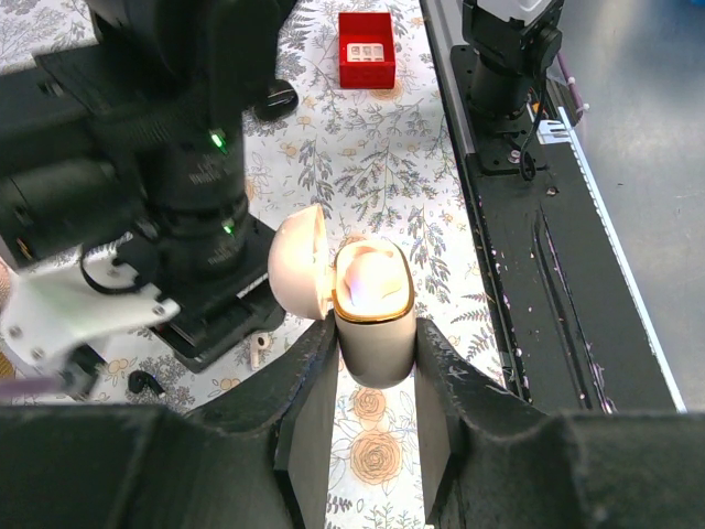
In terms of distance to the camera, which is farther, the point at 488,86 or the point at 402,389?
the point at 488,86

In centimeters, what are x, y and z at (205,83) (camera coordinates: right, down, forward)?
(-5.6, -7.0, 18.7)

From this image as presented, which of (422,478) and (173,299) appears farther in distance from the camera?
(173,299)

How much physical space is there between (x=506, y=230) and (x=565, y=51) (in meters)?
0.295

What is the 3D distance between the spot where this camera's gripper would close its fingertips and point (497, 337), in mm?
303

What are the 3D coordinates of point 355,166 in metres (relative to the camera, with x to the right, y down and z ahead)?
(0.004, -0.103, 0.503)

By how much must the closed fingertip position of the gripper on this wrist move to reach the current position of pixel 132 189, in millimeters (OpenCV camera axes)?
(-103, -53, 63)

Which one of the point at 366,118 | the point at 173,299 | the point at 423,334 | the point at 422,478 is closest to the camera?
the point at 422,478

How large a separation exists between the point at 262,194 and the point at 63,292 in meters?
0.255

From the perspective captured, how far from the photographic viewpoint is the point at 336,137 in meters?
0.524

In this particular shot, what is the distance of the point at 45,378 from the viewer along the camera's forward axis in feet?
0.797

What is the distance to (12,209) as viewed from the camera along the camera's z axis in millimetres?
180

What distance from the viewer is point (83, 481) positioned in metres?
0.032

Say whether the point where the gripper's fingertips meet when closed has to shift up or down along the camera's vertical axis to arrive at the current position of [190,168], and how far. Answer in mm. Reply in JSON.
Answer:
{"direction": "up", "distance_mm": 66}

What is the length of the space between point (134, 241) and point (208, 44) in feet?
0.515

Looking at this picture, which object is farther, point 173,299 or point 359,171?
point 359,171

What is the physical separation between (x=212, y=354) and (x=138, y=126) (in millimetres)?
137

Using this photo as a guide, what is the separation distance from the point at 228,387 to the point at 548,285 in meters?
0.298

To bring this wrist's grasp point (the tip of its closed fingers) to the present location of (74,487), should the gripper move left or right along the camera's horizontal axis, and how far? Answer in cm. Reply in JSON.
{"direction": "left", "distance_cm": 2.5}

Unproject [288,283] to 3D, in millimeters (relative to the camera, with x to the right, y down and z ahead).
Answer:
(-16, 5, 120)

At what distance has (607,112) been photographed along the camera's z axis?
53.4 cm

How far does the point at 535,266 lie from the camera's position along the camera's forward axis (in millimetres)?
440

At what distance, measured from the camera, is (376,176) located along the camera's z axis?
19.55 inches

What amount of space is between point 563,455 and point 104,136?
20.6 centimetres

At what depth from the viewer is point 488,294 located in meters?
0.446

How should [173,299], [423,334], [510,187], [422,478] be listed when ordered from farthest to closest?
[510,187] > [173,299] > [423,334] > [422,478]

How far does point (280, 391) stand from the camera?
0.087 meters
